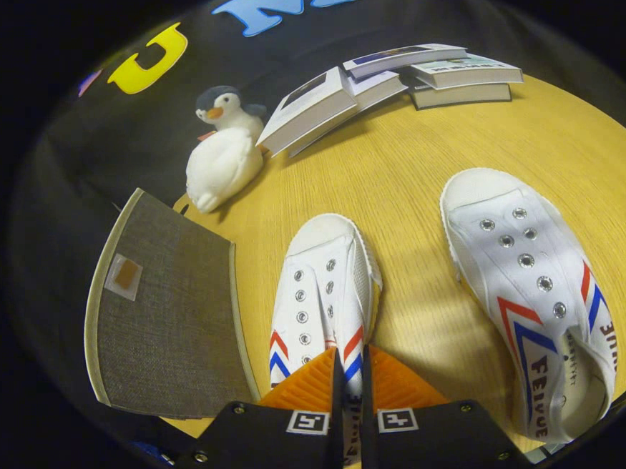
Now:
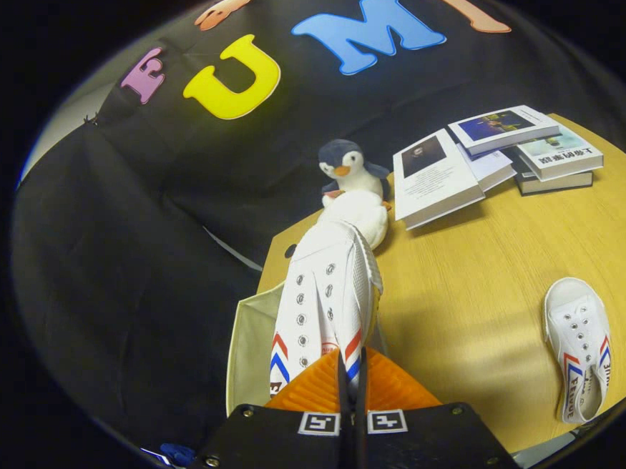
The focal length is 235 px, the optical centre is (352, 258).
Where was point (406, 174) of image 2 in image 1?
[283, 107]
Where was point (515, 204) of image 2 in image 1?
[409, 118]
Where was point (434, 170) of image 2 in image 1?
[308, 94]
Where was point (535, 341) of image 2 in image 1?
[439, 278]
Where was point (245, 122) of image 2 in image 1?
[148, 93]
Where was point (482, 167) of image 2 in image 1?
[365, 85]
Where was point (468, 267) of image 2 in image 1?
[336, 184]
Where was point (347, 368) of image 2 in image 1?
on the gripper
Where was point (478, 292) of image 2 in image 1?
[346, 212]
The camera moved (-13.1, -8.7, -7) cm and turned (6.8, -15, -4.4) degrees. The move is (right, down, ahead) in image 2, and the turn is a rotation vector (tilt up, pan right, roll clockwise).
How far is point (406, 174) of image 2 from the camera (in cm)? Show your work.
Match in image 1: (283, 107)
Lens distortion: too large to triangulate
Depth ≈ 49.2 cm
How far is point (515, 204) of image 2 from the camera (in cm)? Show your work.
Match in image 1: (409, 118)
Lens distortion: too large to triangulate
Depth ≈ 35.5 cm
